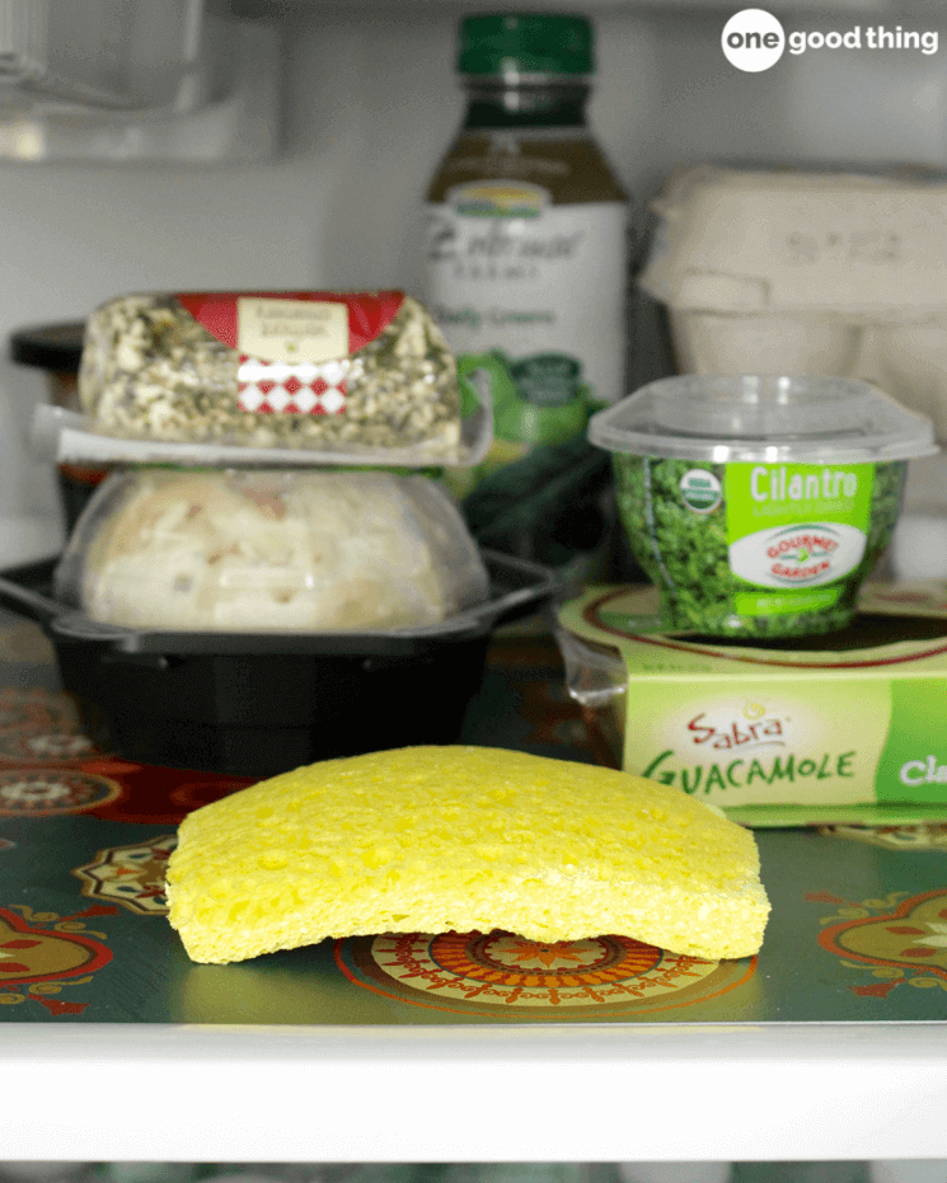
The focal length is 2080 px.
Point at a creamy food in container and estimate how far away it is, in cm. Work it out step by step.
Location: (270, 553)
Edge pixels: (64, 553), (479, 557)
Apparent size = √((479 − 64)² + (557 − 553)²) = 415 px
Real size ≈ 10.9 cm
Depth = focal length × real size / apparent size = 2080 × 10.9 / 415 = 54.6 cm
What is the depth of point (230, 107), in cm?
70.9
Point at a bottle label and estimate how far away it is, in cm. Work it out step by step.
Location: (531, 300)
Edge pixels: (491, 181), (577, 432)
Apparent size = √((577 − 491)² + (432 − 181)²) = 265 px
Real size ≈ 8.4 cm
Depth = focal length × real size / apparent size = 2080 × 8.4 / 265 = 65.9 cm
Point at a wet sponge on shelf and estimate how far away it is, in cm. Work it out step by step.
Location: (462, 858)
Edge pixels: (172, 858), (756, 858)
Apparent size = 756 − 172 = 584 px
Real size ≈ 12.6 cm
Depth = focal length × real size / apparent size = 2080 × 12.6 / 584 = 44.9 cm
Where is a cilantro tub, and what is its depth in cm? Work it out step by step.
Location: (759, 494)
Edge pixels: (619, 502), (934, 451)
Apparent size = √((934 − 619)² + (502 − 451)²) = 319 px
Real size ≈ 8.4 cm
Depth = focal length × real size / apparent size = 2080 × 8.4 / 319 = 54.8 cm
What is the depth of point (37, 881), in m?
0.487
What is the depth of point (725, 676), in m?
0.518
